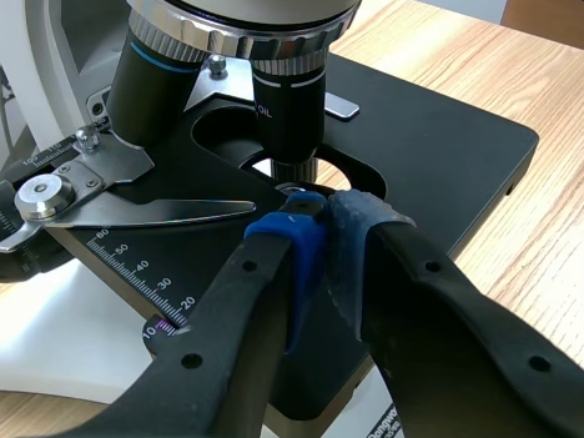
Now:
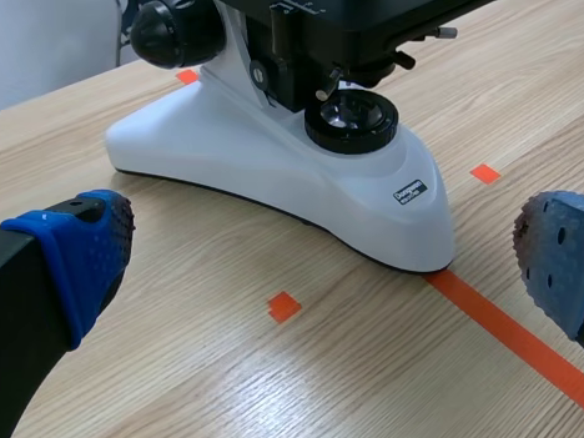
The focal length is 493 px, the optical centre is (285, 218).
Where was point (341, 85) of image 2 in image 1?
hidden
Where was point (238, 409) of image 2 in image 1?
out of view
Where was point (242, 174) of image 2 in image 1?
hidden
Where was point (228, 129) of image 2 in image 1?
[123, 340]
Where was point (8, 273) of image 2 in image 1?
on the gripper
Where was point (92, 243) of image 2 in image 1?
on the gripper
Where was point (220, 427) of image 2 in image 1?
out of view
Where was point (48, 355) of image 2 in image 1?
on the gripper
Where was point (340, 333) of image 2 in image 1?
out of view
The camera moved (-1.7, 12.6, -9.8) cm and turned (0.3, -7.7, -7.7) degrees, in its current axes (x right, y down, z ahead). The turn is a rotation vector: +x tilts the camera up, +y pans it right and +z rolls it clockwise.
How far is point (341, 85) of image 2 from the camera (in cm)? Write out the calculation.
Same point in image 1: hidden, so can't triangulate
Depth ~ 35.4 cm
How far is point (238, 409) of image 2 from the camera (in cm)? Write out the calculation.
Same point in image 1: out of view, so can't triangulate
Depth ~ 28.3 cm
